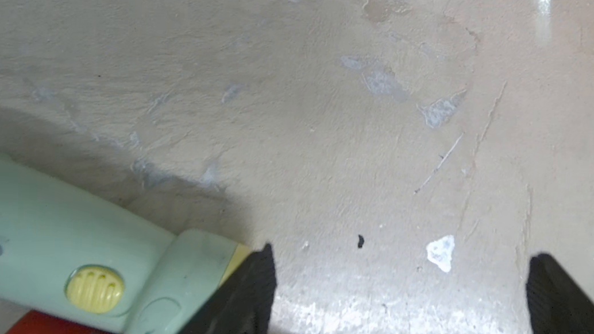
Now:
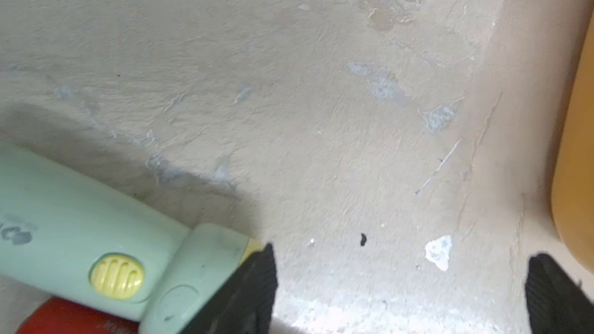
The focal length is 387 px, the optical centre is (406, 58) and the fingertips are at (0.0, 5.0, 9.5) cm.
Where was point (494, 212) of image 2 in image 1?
[499, 210]
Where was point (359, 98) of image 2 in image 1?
[354, 94]
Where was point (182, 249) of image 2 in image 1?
[164, 258]
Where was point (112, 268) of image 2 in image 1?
[89, 281]
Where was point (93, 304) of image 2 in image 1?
[72, 317]
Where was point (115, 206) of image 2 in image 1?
[95, 214]
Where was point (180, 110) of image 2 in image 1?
[165, 111]
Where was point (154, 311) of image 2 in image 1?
[134, 326]
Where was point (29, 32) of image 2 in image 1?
[4, 33]
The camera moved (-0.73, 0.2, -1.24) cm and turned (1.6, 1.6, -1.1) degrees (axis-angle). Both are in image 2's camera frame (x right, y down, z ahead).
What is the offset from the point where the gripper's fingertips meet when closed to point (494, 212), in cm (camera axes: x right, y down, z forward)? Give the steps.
Match in image 1: (499, 210)
Lens distortion: small, but non-square pixels can throw off triangulation
Depth by eye ≈ 22.8 cm
Right of the camera ≈ 5.2 cm
Down from the camera ≈ 8.5 cm
Offset = (right, down, depth) − fingertips = (5.2, 8.5, 22.8) − (0.0, 5.0, 9.5) = (5.2, 3.5, 13.3) cm
Between the fingers? no
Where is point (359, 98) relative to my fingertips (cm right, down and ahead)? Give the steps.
Match in image 1: (354, 94)
Lens distortion: small
Corrected for the turn = (354, 94) rotated by (-1.6, -1.6, 1.1) degrees = (342, 104)
Parallax in x = 342 − 359 = -17 px
Pixels from centre = 342 − 406 = -64 px
Depth = (focal length × move right − pixels from centre × move ahead) / parallax = (387 × (-0.73) − (-64) × (-1.24)) / (-17) = (-282.51 − 79.36) / (-17) = -361.87 / (-17) = 21.3 cm
Right of the camera = (x − centre x) × depth / focal length = (359 − 406) × 21.3 / 387 = -2.6 cm
Down from the camera = (y − centre y) × depth / focal length = (98 − 58) × 21.3 / 387 = 2.2 cm
Offset = (right, down, depth) − fingertips = (-2.6, 2.2, 21.3) − (0.0, 5.0, 9.5) = (-2.6, -2.8, 11.8) cm
Between the fingers? no
